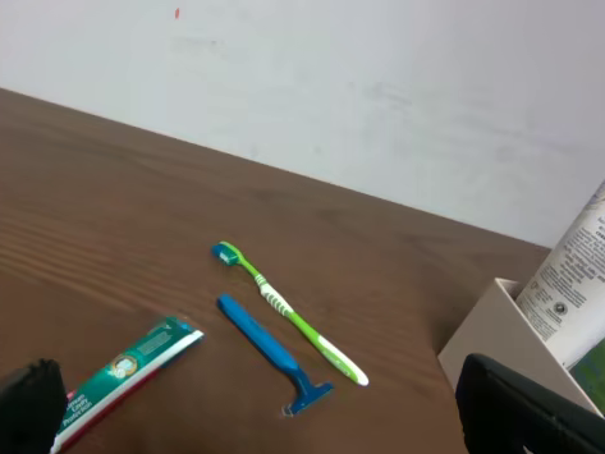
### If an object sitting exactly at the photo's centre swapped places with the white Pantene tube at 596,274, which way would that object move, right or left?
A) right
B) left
A

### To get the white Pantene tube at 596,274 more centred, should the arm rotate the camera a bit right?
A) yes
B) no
A

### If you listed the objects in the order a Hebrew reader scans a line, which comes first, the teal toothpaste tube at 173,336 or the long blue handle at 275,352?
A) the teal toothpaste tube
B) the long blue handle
B

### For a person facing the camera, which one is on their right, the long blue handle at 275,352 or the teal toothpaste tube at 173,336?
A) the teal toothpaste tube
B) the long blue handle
A

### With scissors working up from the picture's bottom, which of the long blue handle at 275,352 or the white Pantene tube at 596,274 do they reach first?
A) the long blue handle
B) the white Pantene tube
A

